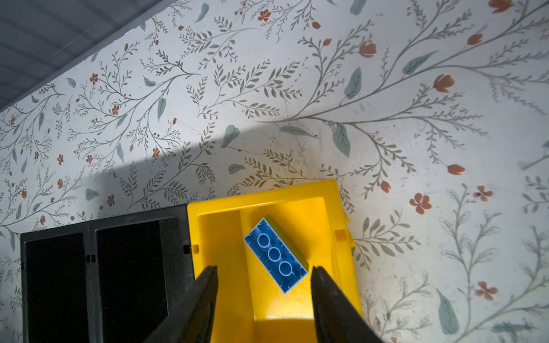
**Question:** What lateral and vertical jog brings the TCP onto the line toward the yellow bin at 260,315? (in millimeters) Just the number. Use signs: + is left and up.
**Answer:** (8, -142)

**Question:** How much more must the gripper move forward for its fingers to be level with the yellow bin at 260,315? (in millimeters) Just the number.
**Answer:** 59

